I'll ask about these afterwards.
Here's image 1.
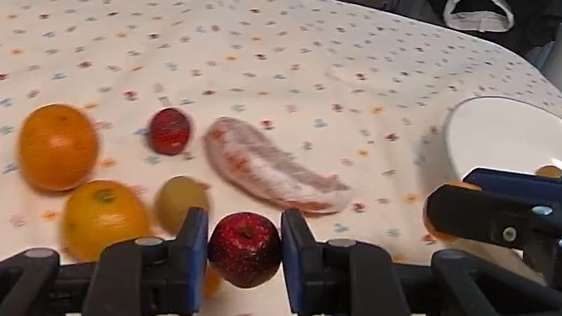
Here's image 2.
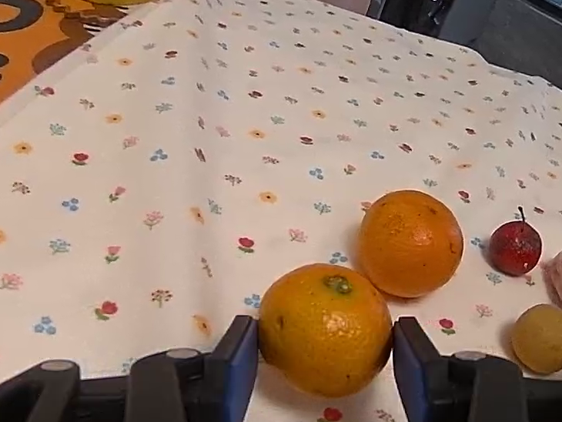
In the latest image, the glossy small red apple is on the right.
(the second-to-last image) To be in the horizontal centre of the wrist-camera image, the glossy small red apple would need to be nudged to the right.
